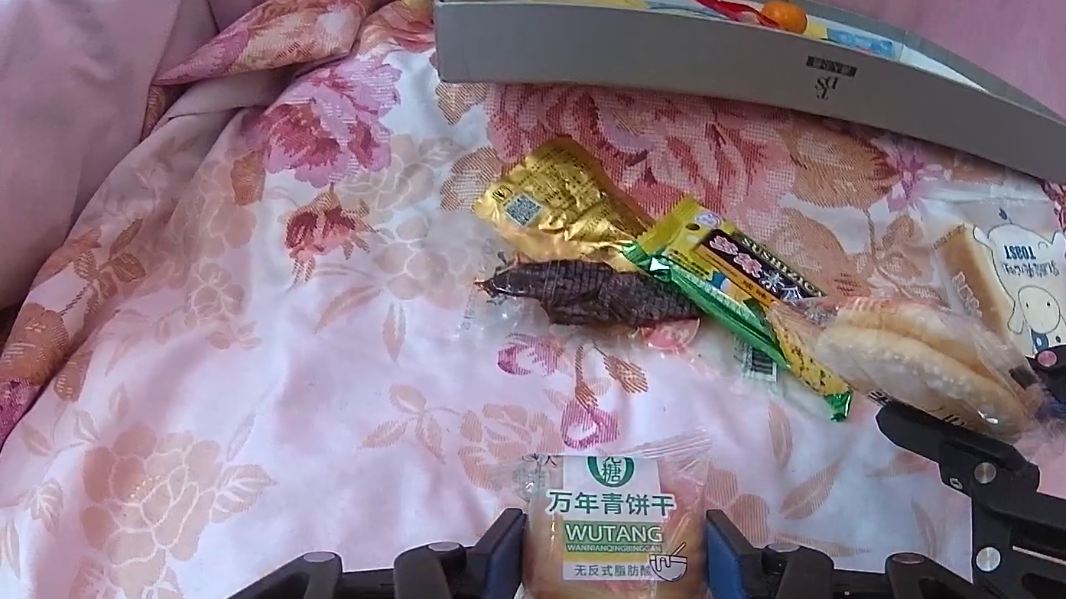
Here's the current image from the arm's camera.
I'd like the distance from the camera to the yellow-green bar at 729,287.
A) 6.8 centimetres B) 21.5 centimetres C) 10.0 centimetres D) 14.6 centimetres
B) 21.5 centimetres
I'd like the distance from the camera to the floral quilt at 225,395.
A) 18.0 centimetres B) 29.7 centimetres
A) 18.0 centimetres
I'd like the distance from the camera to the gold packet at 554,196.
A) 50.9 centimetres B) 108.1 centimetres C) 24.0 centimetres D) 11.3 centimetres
C) 24.0 centimetres
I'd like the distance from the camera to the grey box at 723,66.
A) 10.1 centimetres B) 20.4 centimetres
B) 20.4 centimetres
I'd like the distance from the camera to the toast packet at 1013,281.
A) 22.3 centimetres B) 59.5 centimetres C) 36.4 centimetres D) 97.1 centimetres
A) 22.3 centimetres
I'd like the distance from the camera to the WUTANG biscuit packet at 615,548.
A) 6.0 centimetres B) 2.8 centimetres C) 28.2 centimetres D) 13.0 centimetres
D) 13.0 centimetres
